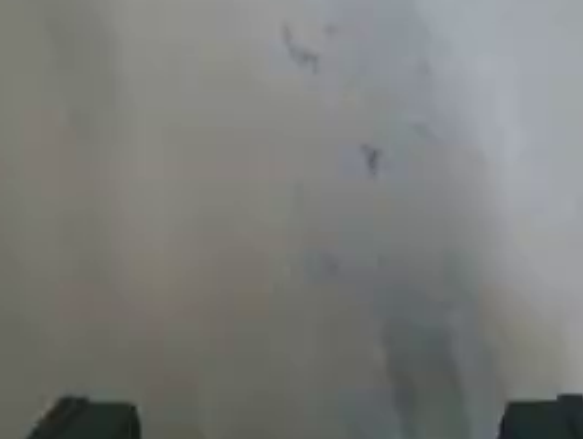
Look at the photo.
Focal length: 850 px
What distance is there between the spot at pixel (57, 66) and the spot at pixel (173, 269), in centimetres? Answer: They're about 6.6 cm apart.
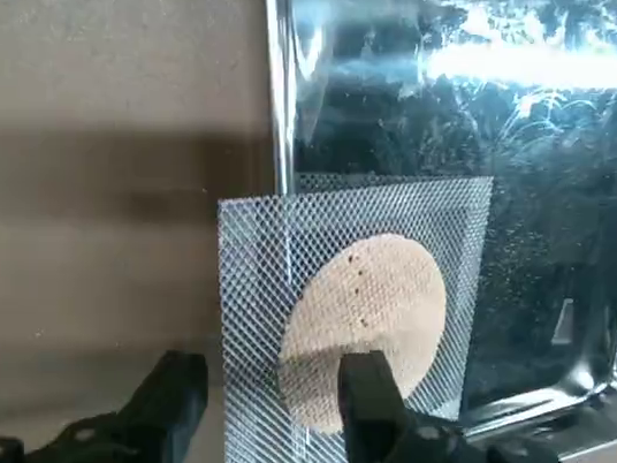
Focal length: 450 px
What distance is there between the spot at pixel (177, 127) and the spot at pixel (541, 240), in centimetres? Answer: They're about 17.2 cm apart.
